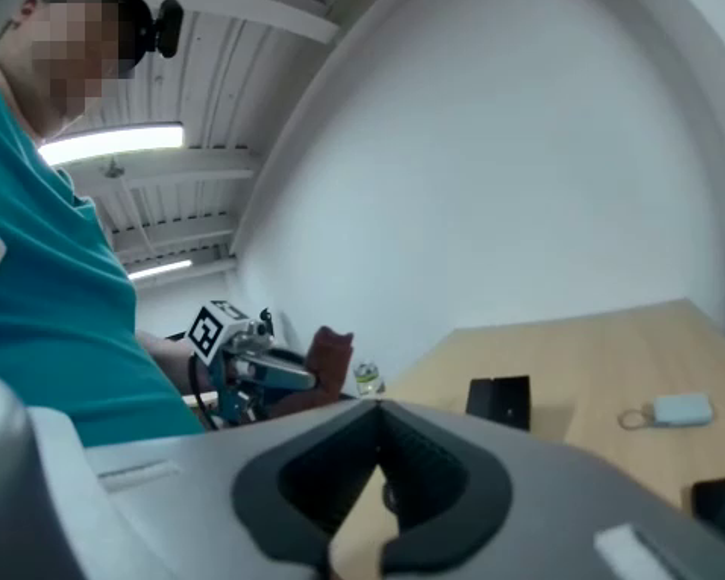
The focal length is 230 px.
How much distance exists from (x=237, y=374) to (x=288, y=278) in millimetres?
2127

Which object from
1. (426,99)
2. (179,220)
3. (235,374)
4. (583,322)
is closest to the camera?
(235,374)

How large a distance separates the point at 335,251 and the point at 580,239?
1.40 m

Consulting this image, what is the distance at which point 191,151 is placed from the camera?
5.934 feet

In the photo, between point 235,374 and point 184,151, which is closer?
point 235,374

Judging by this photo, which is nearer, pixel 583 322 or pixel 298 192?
pixel 583 322

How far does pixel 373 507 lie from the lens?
300 mm

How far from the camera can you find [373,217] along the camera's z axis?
1.29 meters

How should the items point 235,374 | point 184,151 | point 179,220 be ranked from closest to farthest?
point 235,374 → point 184,151 → point 179,220

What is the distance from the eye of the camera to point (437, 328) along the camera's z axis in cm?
116.5

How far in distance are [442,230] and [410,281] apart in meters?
0.34

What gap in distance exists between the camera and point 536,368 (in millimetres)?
502

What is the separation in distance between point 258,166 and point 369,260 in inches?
71.92

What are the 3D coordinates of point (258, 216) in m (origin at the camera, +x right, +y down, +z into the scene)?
(-1.252, -0.883, 2.582)

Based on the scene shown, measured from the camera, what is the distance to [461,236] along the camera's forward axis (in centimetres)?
94.1

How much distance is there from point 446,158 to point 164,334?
5075 millimetres

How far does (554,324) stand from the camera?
0.69 m

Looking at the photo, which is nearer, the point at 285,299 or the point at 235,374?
the point at 235,374

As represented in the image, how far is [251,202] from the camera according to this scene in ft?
8.39

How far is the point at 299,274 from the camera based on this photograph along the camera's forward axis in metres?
2.12

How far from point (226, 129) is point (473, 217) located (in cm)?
233.8

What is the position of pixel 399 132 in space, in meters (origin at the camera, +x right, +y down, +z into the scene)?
(0.179, -0.793, 1.017)

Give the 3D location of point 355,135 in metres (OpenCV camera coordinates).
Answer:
(-0.049, -0.916, 1.222)
